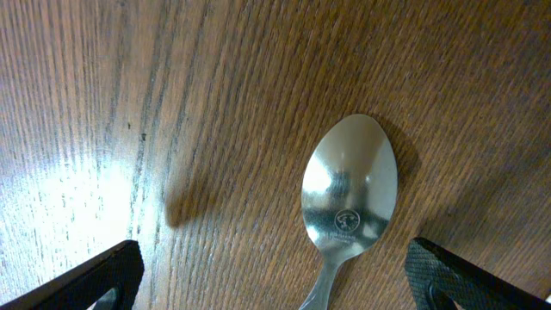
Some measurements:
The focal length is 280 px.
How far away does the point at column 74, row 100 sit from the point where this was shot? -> 0.089 m or so.
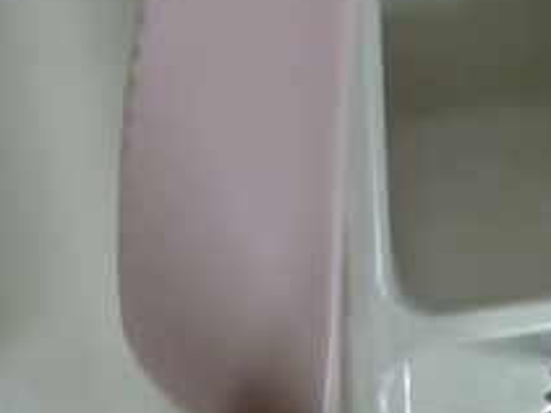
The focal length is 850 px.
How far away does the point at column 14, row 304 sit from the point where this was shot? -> 0.164 m or so.
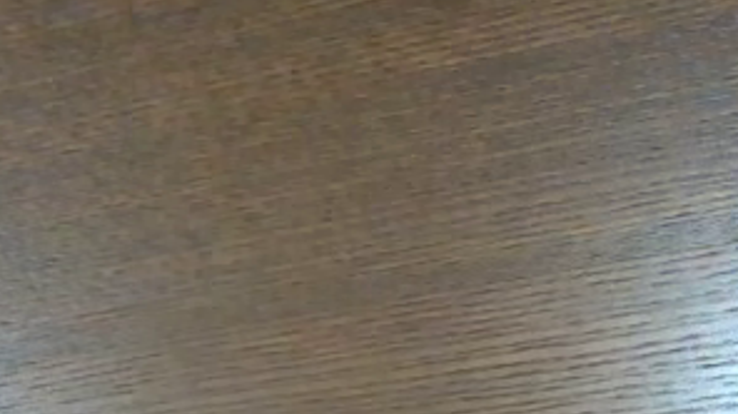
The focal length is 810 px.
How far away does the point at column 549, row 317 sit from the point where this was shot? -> 0.173 m or so.
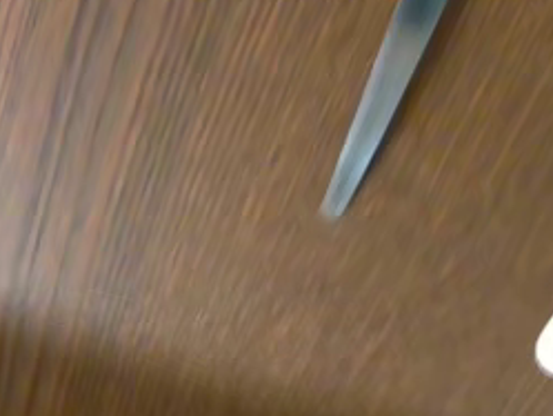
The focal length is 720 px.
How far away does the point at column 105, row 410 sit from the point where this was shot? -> 0.244 m or so.
